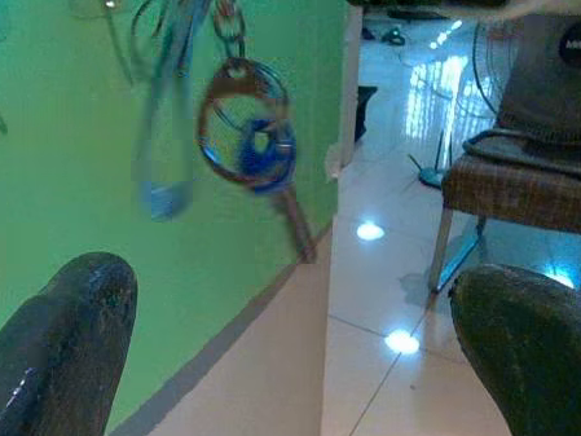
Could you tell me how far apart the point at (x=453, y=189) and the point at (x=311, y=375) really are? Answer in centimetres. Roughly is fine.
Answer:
67 centimetres.
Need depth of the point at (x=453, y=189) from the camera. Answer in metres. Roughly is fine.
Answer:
1.28 metres.
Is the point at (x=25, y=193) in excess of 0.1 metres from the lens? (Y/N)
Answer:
Y.
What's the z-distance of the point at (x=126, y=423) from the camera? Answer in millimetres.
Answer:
437 millimetres.
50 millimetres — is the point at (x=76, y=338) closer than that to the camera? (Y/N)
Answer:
N.
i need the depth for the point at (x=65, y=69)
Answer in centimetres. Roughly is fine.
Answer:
30 centimetres.
